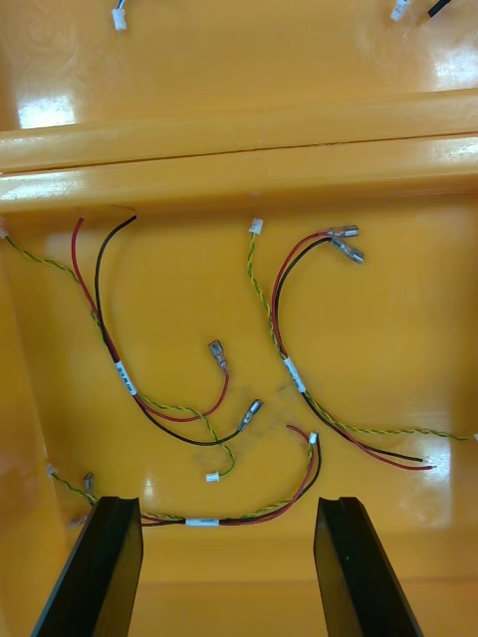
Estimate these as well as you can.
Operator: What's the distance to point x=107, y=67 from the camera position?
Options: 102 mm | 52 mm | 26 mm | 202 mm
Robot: 202 mm
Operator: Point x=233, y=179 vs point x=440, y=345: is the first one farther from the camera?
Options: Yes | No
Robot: No
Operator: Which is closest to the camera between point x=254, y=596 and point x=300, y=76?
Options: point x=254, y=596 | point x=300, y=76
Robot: point x=300, y=76
